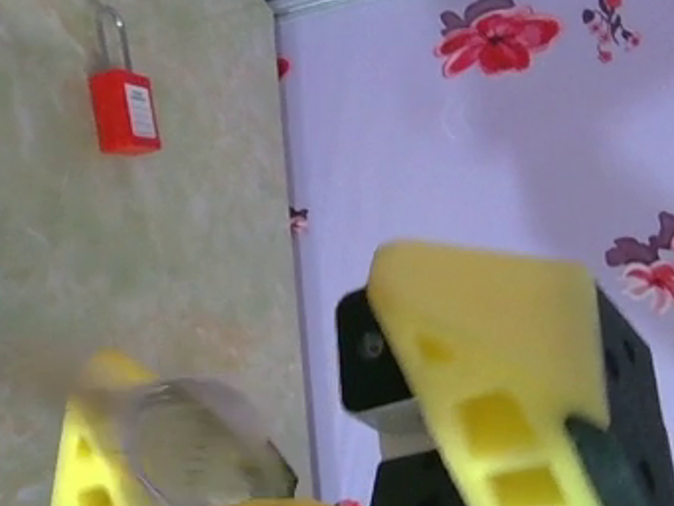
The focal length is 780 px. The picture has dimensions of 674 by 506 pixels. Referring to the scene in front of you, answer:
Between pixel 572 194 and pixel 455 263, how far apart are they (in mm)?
640

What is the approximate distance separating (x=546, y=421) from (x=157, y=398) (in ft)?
0.292

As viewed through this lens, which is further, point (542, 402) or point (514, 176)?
point (514, 176)

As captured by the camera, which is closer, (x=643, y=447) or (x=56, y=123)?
(x=643, y=447)

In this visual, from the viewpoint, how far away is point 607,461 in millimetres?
113

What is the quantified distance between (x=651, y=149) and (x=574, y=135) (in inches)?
2.65

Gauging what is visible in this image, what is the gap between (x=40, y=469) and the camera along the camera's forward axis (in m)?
0.342

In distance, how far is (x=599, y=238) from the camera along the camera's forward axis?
720 mm

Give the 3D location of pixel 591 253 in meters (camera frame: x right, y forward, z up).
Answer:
(0.228, 0.719, -0.001)

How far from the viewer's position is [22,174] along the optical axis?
1.196 feet

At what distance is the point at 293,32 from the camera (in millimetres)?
849

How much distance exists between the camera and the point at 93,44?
0.448 metres

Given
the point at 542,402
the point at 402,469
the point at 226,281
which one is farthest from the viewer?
the point at 226,281

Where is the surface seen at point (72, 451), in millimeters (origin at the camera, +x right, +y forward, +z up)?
(-54, 155, -41)

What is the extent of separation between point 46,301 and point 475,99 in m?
0.525

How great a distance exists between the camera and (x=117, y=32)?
0.477 m

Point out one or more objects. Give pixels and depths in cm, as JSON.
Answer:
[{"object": "small pale key", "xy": [208, 445], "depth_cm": 17.9}]

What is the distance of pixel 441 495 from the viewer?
0.186 m
